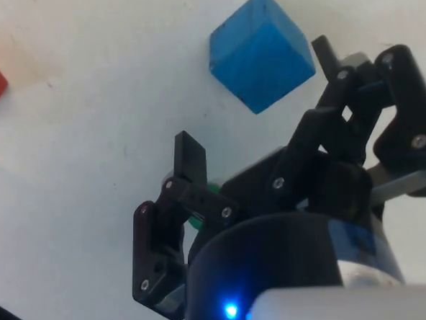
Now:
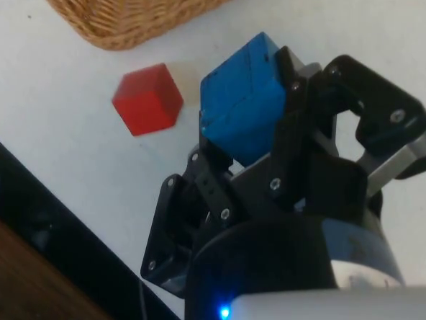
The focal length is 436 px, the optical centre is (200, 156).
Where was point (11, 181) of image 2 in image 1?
out of view
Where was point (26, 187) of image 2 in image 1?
out of view
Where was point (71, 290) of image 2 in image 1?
out of view
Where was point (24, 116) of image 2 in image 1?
out of view
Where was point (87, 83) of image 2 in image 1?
out of view
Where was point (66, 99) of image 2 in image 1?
out of view
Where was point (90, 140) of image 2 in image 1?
out of view
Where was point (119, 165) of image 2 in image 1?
out of view
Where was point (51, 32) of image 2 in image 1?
out of view
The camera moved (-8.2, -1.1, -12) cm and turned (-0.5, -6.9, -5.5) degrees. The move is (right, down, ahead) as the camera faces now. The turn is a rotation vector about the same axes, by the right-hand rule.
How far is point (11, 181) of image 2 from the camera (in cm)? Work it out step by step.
In image 1: out of view, so can't triangulate
Depth by eye ≈ 71.8 cm
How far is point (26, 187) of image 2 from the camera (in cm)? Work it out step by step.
In image 1: out of view, so can't triangulate
Depth by eye ≈ 71.5 cm
